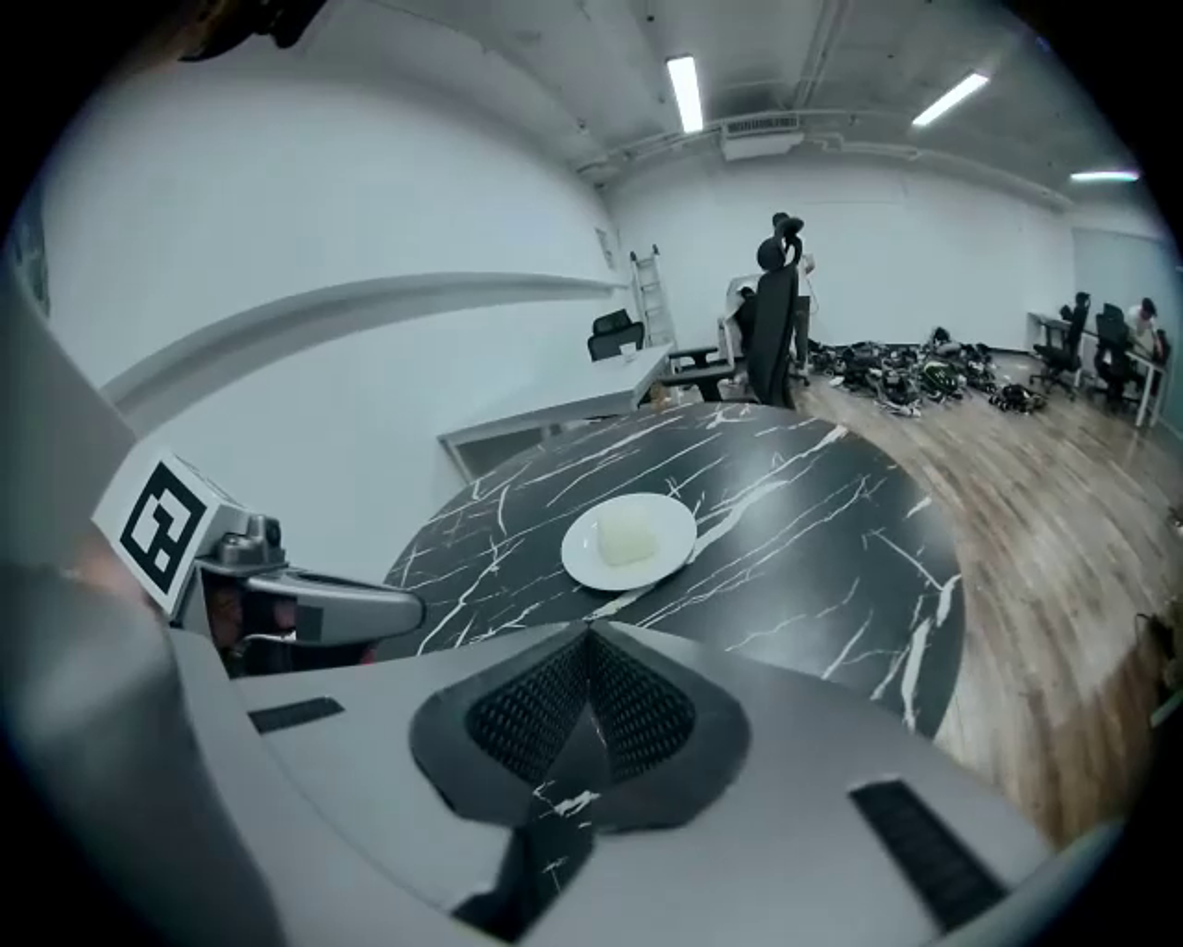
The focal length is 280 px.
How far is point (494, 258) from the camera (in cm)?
140.5
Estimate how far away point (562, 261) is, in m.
2.064
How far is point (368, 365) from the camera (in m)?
0.941
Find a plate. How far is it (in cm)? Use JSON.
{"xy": [586, 555], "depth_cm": 30.9}
